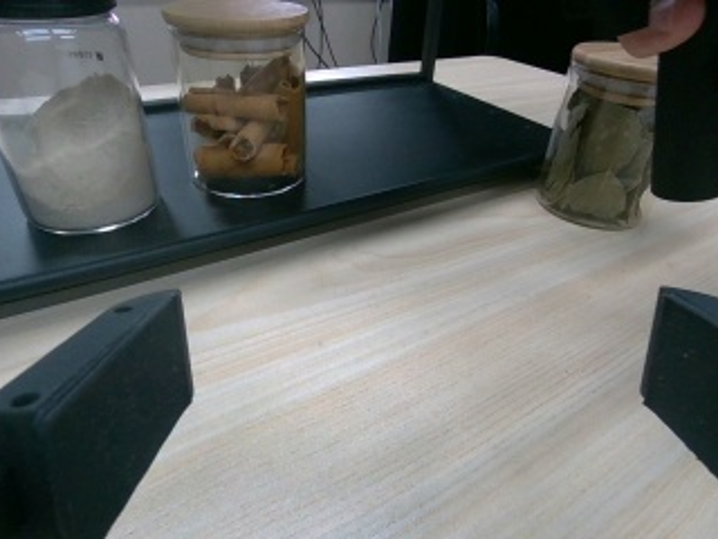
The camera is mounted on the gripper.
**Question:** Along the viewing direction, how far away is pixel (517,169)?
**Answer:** 30.0cm.

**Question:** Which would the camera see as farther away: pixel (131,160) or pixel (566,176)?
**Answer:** Pixel (566,176).

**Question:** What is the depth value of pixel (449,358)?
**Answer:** 17.0cm.

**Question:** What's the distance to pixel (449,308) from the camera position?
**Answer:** 19.3cm.

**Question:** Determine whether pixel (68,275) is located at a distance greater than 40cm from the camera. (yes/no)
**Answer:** No.

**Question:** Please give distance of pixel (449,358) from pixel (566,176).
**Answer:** 14.2cm.

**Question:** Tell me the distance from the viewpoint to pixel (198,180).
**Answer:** 25.8cm.

